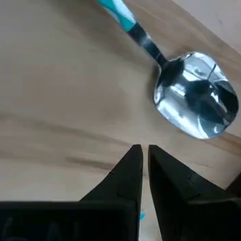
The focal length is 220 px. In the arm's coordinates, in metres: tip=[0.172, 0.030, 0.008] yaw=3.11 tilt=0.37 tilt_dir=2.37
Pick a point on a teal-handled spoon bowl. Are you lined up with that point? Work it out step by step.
Teal-handled spoon bowl: pixel (197, 103)
Spot straight below the gripper: (137, 132)
Error right in the image: about 0.029 m
Error up in the image: about 0.020 m
Image right, in the arm's axes = (cos(yaw), sin(yaw)) = (cos(3.11), sin(3.11)) = (-1.000, 0.032)
Image up, in the arm's axes = (-sin(yaw), cos(yaw)) = (-0.032, -1.000)
Move = error right * image right + error up * image up = 0.029 * (-1.000, 0.032) + 0.020 * (-0.032, -1.000) = (-0.030, -0.019) m
New position = tip + move = (0.172, 0.030) + (-0.030, -0.019) = (0.142, 0.011) m
Length of the move = sqrt((-0.030)^2 + (-0.019)^2) = 0.036 m
Lined up (within 0.02 m)? 0.036 >= 0.02, so no
